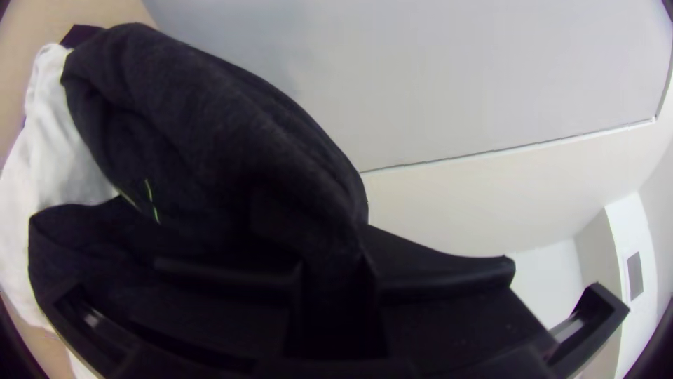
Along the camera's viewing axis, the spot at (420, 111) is 413 mm out.
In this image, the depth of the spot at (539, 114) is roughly 360 mm.
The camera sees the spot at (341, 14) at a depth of 289 mm.
